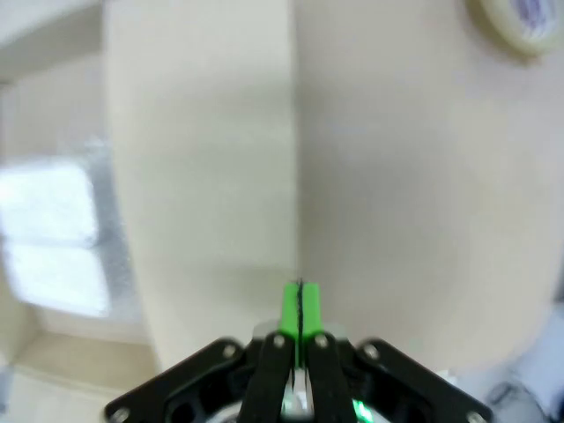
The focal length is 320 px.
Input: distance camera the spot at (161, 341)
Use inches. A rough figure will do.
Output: ~9 inches
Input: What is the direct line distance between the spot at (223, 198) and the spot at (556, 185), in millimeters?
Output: ~385 millimeters
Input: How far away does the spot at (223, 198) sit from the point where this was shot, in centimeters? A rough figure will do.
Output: ~19 centimeters
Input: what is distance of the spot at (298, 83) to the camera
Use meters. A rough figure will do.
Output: ~0.27 meters
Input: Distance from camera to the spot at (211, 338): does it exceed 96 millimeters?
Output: Yes
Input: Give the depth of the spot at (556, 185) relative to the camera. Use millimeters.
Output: ~285 millimeters
